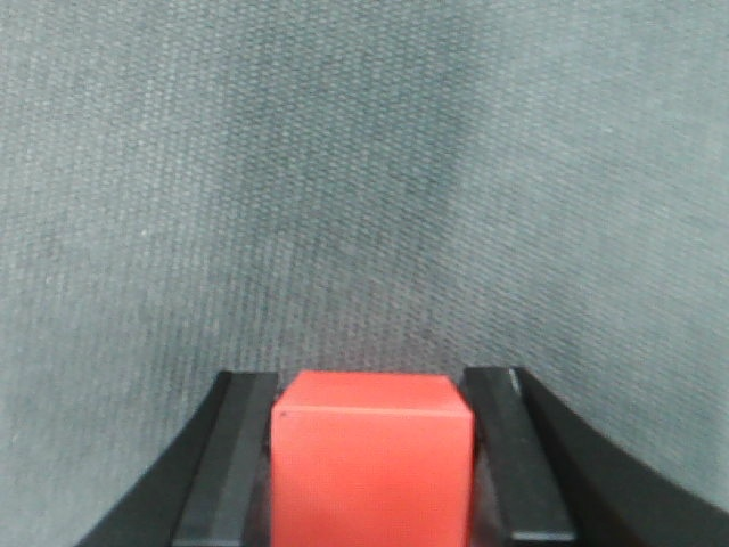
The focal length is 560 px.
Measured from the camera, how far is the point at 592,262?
0.134 meters

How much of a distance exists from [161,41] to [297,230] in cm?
5.8

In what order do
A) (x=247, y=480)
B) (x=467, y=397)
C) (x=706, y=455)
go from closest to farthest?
(x=247, y=480)
(x=467, y=397)
(x=706, y=455)

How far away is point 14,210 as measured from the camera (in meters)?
0.140

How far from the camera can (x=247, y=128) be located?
0.138m

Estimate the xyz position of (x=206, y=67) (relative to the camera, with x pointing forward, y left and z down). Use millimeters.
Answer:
(139, 39, -46)

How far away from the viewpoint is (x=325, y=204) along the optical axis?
0.137 m

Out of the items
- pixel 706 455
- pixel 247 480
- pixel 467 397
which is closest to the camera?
pixel 247 480

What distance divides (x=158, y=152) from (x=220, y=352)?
0.169ft

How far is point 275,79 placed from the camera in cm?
13.8

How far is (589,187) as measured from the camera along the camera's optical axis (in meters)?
0.135

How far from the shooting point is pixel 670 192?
13.4cm

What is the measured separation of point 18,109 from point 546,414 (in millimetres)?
140

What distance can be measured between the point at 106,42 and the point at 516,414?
0.128m

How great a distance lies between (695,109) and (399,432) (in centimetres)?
10.6

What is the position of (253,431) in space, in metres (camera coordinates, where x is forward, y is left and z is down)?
(0.091, 0.018, 0.028)

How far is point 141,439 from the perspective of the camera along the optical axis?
0.137m

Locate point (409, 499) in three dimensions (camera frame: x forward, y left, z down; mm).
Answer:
(92, -7, 40)

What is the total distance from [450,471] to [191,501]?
1.60 inches

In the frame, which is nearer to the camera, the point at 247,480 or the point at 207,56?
the point at 247,480

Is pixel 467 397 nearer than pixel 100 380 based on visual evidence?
Yes

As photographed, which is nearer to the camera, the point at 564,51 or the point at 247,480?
the point at 247,480

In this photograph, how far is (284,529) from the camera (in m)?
0.093
